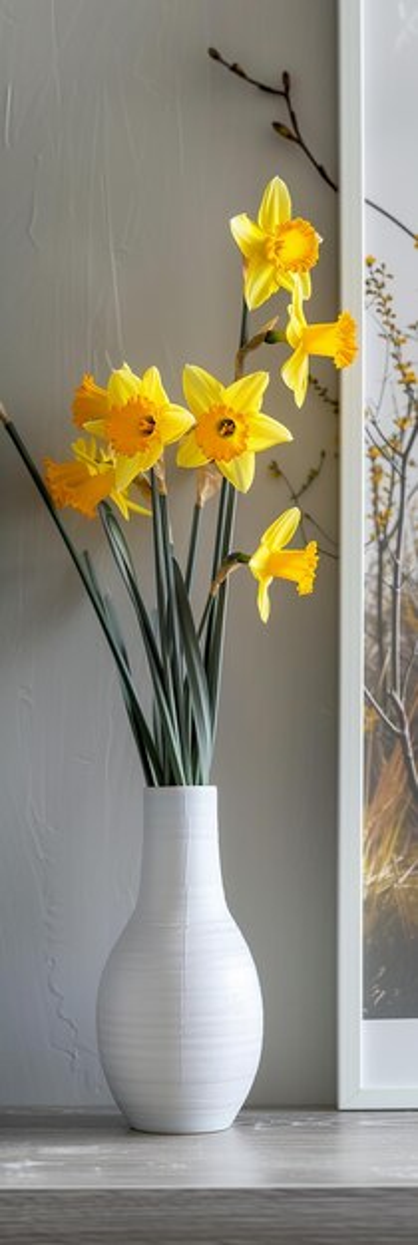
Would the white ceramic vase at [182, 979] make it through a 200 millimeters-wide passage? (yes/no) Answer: yes
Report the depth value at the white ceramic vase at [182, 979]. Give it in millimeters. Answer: 1906 millimeters
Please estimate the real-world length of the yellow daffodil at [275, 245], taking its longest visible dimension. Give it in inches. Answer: 3.5 inches
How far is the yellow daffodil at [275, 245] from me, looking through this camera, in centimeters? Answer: 194.7 centimeters
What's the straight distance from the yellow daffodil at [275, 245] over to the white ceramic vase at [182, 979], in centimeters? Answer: 53.9 centimeters
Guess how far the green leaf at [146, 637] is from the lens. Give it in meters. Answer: 1.980 meters
